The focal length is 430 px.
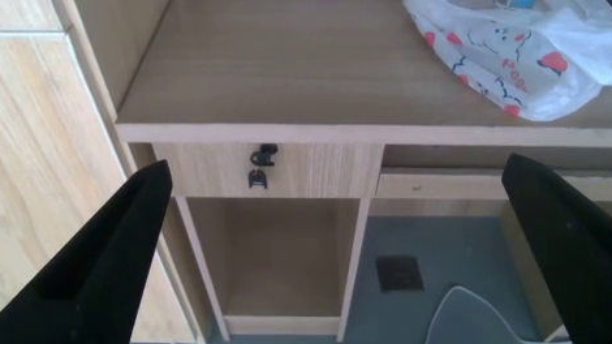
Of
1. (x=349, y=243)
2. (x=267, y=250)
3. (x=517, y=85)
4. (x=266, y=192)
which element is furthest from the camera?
(x=267, y=250)

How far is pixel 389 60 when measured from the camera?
1.994ft

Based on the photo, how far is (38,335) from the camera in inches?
2.87

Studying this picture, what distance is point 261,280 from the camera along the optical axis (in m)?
1.004

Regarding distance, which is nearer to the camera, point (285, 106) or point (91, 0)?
point (91, 0)

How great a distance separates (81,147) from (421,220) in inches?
38.95

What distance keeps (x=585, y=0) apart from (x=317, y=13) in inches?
14.40

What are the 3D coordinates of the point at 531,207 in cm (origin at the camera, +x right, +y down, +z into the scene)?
(6.1, 1.0, 11.7)

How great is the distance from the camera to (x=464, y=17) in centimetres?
54.7

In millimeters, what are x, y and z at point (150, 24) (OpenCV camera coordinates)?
(-222, -210, 620)

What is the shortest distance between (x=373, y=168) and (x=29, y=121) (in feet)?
1.395

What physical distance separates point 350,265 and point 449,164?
0.919 feet

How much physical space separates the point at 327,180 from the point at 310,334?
572 millimetres

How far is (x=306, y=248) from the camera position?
1.062 meters

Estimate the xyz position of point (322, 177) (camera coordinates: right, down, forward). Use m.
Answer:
(0.023, 0.010, 0.593)

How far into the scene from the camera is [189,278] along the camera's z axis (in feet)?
2.716

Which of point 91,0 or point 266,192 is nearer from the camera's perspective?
point 91,0

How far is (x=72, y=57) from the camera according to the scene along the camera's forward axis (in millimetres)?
440

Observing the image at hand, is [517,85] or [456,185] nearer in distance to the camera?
[517,85]

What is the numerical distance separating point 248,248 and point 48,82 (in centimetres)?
67.2

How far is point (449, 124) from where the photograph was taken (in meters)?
0.518

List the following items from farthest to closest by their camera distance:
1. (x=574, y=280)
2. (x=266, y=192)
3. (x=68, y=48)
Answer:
1. (x=266, y=192)
2. (x=68, y=48)
3. (x=574, y=280)

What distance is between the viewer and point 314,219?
1115 mm
